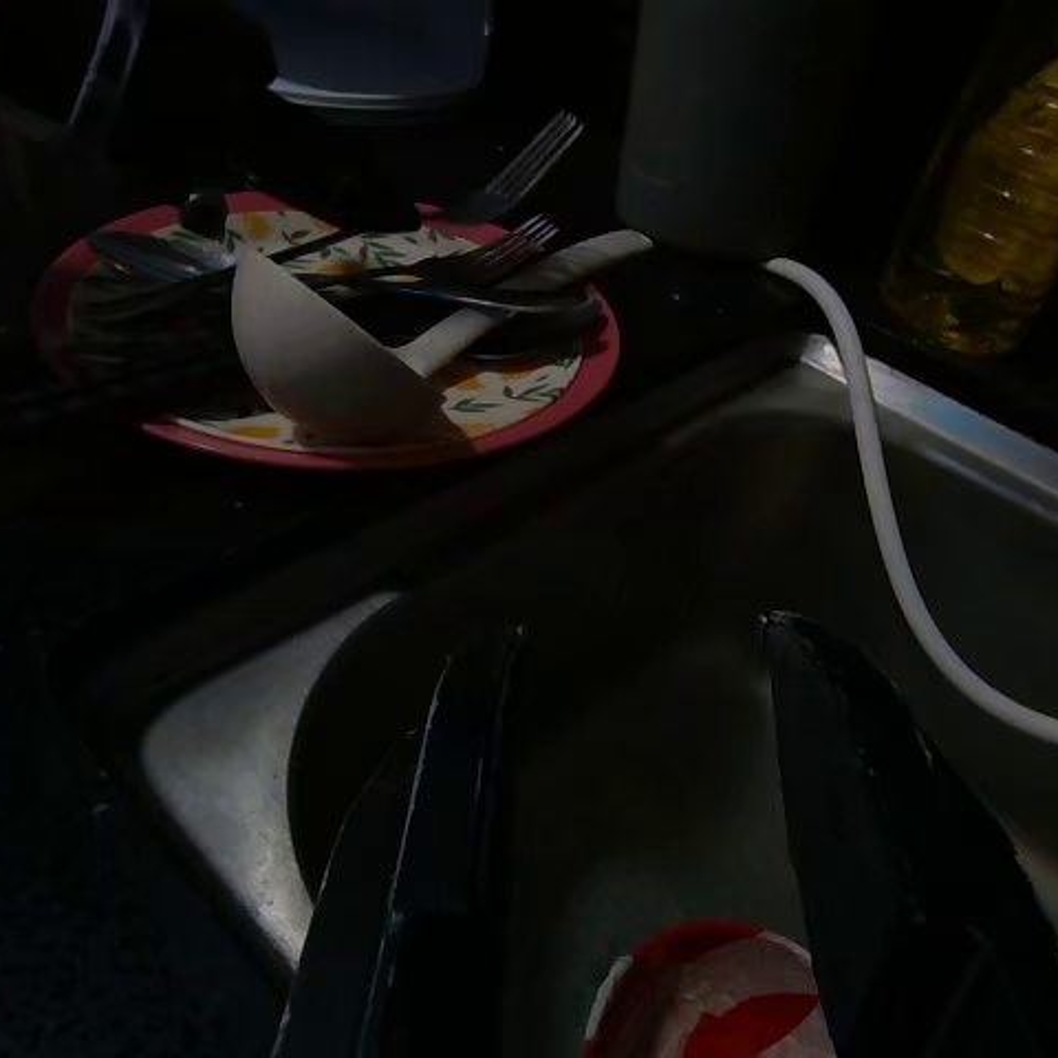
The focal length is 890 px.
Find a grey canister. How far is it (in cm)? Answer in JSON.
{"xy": [737, 78], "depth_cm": 42.0}
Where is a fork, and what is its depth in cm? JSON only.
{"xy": [497, 199], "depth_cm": 47.8}
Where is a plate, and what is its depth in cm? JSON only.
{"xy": [501, 406], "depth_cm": 31.8}
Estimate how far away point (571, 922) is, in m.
0.415
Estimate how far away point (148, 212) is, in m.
0.380
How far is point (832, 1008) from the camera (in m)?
0.079
